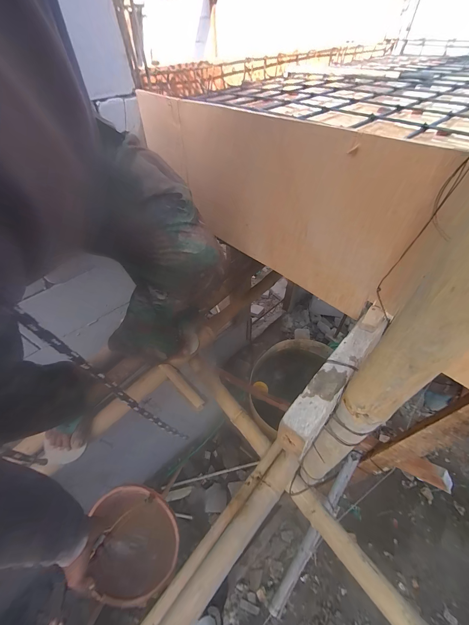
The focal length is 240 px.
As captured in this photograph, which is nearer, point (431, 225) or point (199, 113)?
point (431, 225)

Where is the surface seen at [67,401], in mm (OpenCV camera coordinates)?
(-515, 275, 739)

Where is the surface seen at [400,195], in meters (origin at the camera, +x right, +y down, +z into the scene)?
(0.207, -0.146, 0.299)

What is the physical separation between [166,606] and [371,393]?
0.684 meters

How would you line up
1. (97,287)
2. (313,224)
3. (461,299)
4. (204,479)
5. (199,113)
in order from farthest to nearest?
(204,479) > (97,287) > (199,113) > (313,224) > (461,299)

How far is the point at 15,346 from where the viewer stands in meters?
0.533

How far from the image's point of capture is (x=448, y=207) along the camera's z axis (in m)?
0.274

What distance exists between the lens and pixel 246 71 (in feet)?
4.399

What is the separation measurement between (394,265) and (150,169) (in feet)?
1.401

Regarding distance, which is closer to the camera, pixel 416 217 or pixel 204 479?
pixel 416 217

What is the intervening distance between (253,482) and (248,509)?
3.05 inches

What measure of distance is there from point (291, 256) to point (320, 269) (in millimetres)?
71

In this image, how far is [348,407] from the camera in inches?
12.44

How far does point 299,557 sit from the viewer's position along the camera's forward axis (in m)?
0.794

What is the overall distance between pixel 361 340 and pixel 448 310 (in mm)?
229

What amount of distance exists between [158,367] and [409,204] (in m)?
0.766

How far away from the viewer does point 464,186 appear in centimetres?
25.7

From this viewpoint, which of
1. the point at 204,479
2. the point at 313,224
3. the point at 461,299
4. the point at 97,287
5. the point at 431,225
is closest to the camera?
the point at 461,299

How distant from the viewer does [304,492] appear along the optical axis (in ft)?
2.325

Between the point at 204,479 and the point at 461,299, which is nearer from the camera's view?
the point at 461,299

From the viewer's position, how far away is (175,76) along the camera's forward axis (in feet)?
3.676

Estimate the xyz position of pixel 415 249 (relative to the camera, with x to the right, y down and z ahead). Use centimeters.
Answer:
(24.2, -8.4, 32.0)

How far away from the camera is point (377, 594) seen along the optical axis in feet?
1.872
